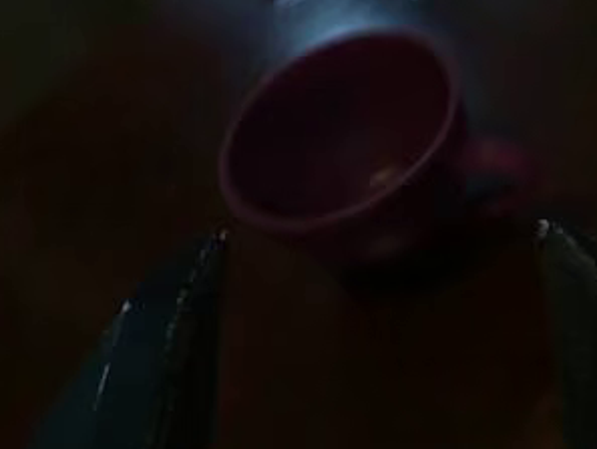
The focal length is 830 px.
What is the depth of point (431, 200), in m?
0.27
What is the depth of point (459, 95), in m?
0.27
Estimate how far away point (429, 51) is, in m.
0.29
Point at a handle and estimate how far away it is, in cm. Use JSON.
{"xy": [499, 174], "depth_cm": 27.5}
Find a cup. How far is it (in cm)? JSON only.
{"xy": [352, 158], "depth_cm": 33.3}
